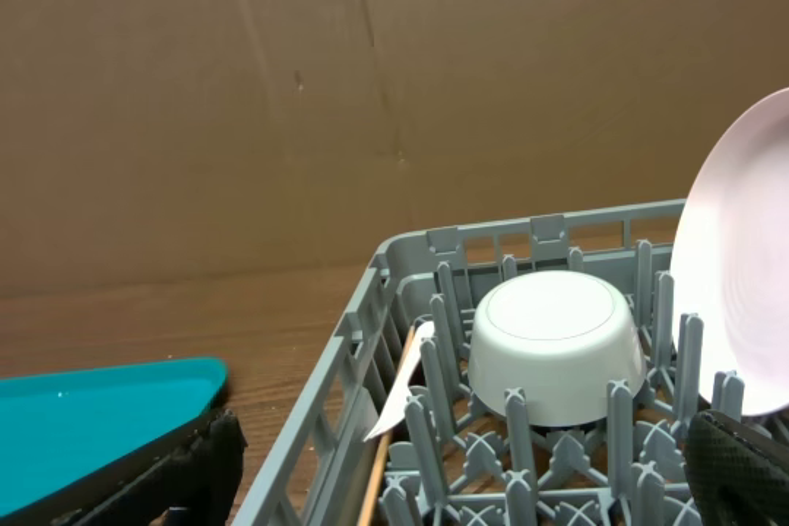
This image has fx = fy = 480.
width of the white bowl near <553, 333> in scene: 4.0 inches
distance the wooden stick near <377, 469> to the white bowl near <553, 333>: 5.4 inches
